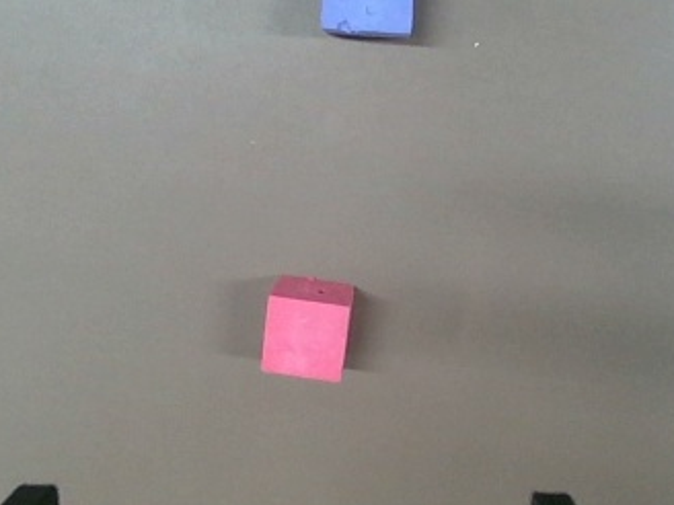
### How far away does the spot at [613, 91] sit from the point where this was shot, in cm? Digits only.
58.7

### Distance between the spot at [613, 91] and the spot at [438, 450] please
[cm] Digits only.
31.6

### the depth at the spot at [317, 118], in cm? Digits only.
60.5

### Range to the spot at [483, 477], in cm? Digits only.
66.0

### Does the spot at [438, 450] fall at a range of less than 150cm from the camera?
yep

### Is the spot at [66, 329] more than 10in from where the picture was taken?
yep

